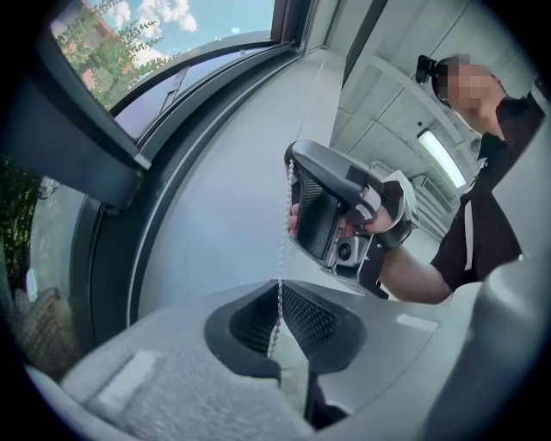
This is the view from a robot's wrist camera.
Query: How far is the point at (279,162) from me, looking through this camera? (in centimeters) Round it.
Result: 23 centimeters
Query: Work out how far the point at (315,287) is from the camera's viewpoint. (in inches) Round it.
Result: 3 inches
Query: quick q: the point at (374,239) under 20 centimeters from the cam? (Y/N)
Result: Y
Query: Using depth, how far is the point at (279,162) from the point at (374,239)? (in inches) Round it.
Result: 8 inches
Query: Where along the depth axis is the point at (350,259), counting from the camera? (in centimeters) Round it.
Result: 12 centimeters
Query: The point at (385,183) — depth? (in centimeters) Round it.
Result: 12 centimeters
